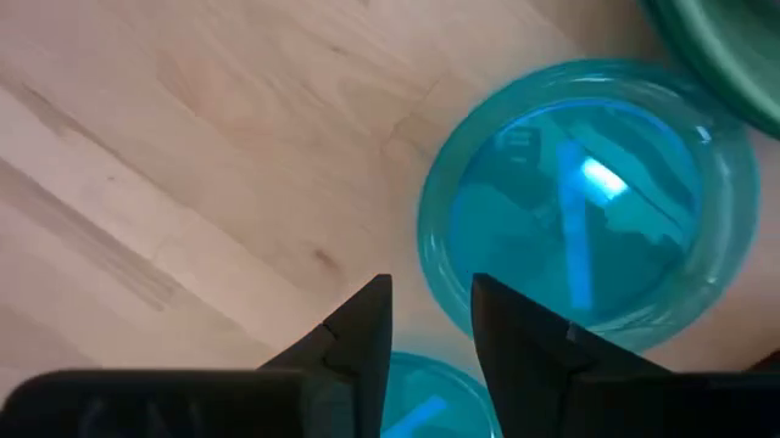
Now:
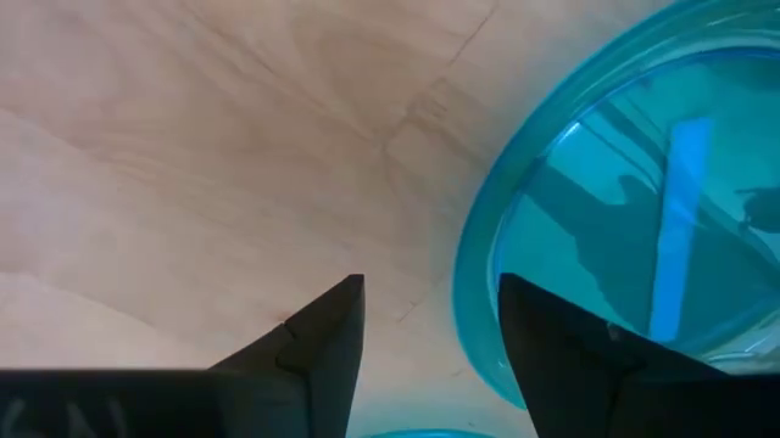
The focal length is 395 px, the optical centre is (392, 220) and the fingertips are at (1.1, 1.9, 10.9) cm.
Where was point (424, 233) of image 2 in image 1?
[400, 201]
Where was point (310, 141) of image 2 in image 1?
[343, 143]
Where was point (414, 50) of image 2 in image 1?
[398, 97]
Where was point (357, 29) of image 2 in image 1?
[370, 86]
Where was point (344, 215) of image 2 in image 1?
[357, 187]
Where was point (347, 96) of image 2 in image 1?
[364, 120]
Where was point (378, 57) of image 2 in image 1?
[380, 100]
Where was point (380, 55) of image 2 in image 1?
[381, 99]
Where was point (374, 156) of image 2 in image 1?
[376, 152]
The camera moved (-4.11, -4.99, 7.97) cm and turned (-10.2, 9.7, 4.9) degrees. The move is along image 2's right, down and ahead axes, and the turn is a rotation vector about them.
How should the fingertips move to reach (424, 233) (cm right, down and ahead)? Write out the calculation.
Same point in image 1: (400, 201)
Lens distortion: small
Corrected for the turn = (400, 201) rotated by (10.2, -9.7, -4.9) degrees = (327, 131)
Disparity in y = 131 − 233 = -102 px
Pixels from centre = 131 − 220 = -89 px
Depth = (focal length × move down − pixels from centre × move ahead) / disparity = (395 × (-4.99) − (-89) × 7.97) / (-102) = (-1971.05 − (-709.33)) / (-102) = -1261.72 / (-102) = 12.4 cm
Right of the camera = (x − centre x) × depth / focal length = (424 − 392) × 12.4 / 395 = 1.0 cm
Down from the camera = (y − centre y) × depth / focal length = (233 − 220) × 12.4 / 395 = 0.4 cm
From the fingertips = (right, down, depth) − fingertips = (1.0, 0.4, 12.4) − (1.1, 1.9, 10.9) = (-0.1, -1.5, 1.5) cm
If I closed now, would that point be between the fingertips? no
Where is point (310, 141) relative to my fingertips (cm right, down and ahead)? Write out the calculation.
Same point in image 1: (343, 143)
Lens distortion: small
Corrected for the turn = (343, 143) rotated by (10.2, -9.7, -4.9) degrees = (258, 70)
Disparity in y = 70 − 141 = -71 px
Pixels from centre = 70 − 220 = -150 px
Depth = (focal length × move down − pixels from centre × move ahead) / disparity = (395 × (-4.99) − (-150) × 7.97) / (-71) = (-1971.05 − (-1195.5)) / (-71) = -775.55 / (-71) = 10.9 cm
Right of the camera = (x − centre x) × depth / focal length = (310 − 392) × 10.9 / 395 = -2.3 cm
Down from the camera = (y − centre y) × depth / focal length = (141 − 220) × 10.9 / 395 = -2.2 cm
From the fingertips = (right, down, depth) − fingertips = (-2.3, -2.2, 10.9) − (1.1, 1.9, 10.9) = (-3.4, -4.1, 0.0) cm
If I closed now, would that point be between the fingertips? no
